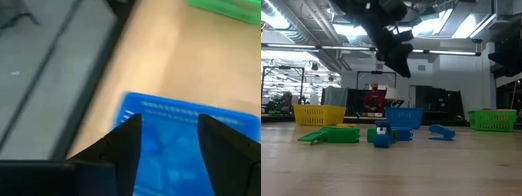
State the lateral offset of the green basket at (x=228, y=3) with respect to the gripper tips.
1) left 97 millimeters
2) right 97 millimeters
2

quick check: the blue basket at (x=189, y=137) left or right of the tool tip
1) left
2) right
2

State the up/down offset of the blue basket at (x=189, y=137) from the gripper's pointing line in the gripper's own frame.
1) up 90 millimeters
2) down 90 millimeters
2

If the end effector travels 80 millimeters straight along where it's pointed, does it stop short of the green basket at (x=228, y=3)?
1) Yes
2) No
1

